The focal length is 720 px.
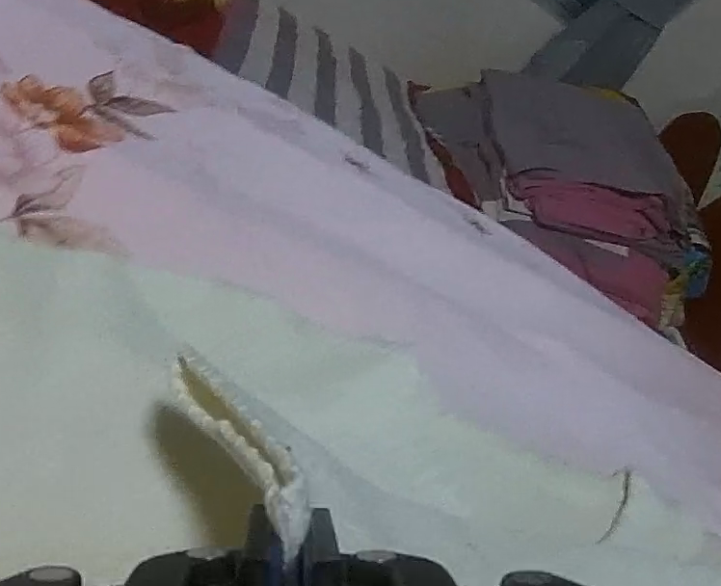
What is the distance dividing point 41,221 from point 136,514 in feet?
0.370

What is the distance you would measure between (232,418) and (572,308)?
0.359 metres

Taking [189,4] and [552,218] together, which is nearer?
[189,4]

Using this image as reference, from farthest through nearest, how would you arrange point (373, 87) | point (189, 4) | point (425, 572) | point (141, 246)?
point (373, 87), point (189, 4), point (141, 246), point (425, 572)

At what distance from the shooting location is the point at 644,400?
0.450m

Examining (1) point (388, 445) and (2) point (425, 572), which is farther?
(1) point (388, 445)

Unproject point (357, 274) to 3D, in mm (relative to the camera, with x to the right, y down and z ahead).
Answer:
(-2, -9, 329)

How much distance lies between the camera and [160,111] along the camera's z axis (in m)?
0.330

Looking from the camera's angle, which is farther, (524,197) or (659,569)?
(524,197)

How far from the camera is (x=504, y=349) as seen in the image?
370 mm

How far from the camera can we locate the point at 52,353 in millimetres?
191

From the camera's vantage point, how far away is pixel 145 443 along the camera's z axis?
0.189 metres

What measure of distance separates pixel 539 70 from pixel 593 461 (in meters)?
1.629

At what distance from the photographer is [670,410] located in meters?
0.472

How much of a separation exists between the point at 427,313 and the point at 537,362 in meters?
0.080

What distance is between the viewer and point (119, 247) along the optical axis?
242 millimetres

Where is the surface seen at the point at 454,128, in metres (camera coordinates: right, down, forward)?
(0.211, -0.366, 1.553)

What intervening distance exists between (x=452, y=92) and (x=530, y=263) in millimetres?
1317

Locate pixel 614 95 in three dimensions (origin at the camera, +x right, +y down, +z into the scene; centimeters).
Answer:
(65.0, -50.6, 169.2)

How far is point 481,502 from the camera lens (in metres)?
0.264

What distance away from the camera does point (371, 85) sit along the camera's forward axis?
5.201 ft

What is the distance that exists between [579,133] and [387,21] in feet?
1.888

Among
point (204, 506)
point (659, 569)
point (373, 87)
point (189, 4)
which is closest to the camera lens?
point (204, 506)
